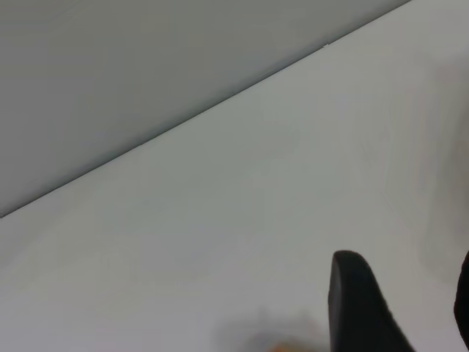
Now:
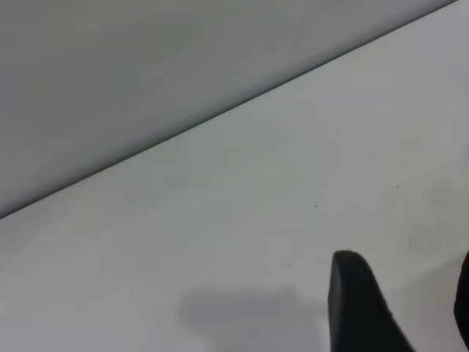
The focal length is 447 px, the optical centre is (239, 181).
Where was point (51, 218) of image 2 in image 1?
[90, 193]
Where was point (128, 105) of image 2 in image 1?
[148, 98]
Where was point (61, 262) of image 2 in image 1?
[100, 227]
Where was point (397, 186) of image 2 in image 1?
[372, 154]
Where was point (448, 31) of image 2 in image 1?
[415, 25]
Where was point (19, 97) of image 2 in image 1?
[65, 92]
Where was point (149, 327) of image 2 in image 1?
[171, 274]
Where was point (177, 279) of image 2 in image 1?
[193, 236]
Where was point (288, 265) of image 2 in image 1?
[282, 221]
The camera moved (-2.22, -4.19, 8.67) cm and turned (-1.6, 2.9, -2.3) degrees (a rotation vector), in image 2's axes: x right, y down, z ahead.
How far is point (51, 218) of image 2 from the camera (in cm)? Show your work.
In image 1: (90, 193)
Lens distortion: small
Corrected for the turn = (90, 193) rotated by (1.6, -2.9, 2.3) degrees = (64, 174)
Parallax in y = 174 − 218 = -44 px
Pixels from centre = 174 − 181 = -7 px
Depth = (focal length × move down − pixels from centre × move ahead) / parallax = (447 × (-4.19) − (-7) × 8.67) / (-44) = (-1872.93 − (-60.69)) / (-44) = -1812.24 / (-44) = 41.2 cm
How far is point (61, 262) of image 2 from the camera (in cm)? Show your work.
In image 1: (100, 227)
Lens distortion: small
Corrected for the turn = (100, 227) rotated by (1.6, -2.9, 2.3) degrees = (74, 209)
Parallax in y = 209 − 262 = -53 px
Pixels from centre = 209 − 181 = 28 px
Depth = (focal length × move down − pixels from centre × move ahead) / parallax = (447 × (-4.19) − 28 × 8.67) / (-53) = (-1872.93 − 242.76) / (-53) = -2115.69 / (-53) = 39.9 cm
